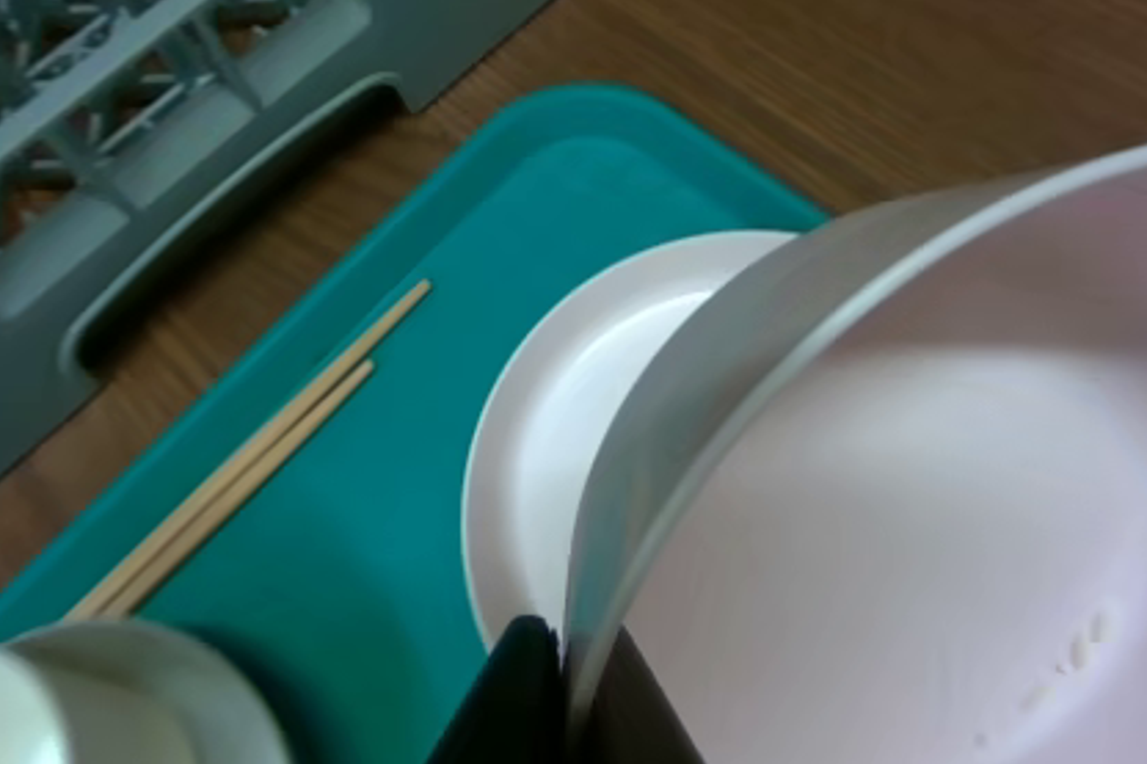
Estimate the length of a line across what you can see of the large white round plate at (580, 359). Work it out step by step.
Physical size ≈ 13.4 cm
Edge pixels: (472, 596), (687, 237)
Size in pixels = √((687 - 472)² + (596 - 237)²) = 418 px
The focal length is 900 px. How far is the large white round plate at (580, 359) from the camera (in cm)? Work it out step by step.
Distance = focal length · physical size / size in pixels = 900 · 13.4 / 418 = 28.9 cm
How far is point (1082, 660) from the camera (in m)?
0.14
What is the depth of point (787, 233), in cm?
29.8
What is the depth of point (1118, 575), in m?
0.14
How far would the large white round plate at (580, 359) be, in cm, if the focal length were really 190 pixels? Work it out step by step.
Distance = focal length · physical size / size in pixels = 190 · 13.4 / 418 = 6.1 cm
